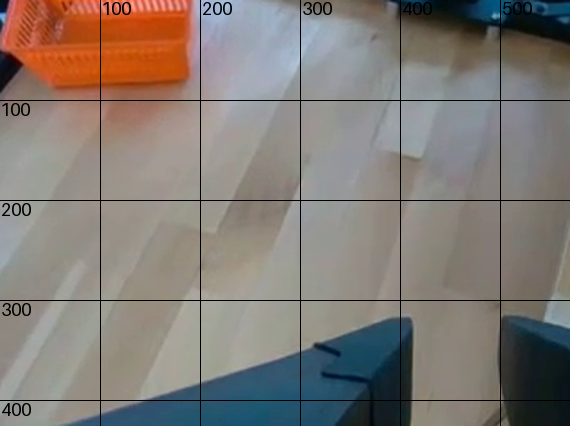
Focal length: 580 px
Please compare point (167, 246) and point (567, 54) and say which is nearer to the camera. Point (167, 246).
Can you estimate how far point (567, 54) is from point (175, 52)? 39.4 cm.
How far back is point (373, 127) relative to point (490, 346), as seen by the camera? 12.6 cm.
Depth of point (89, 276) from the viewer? 49.1 cm.
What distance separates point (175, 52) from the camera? 56.1 cm.
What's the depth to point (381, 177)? 51.6 cm.
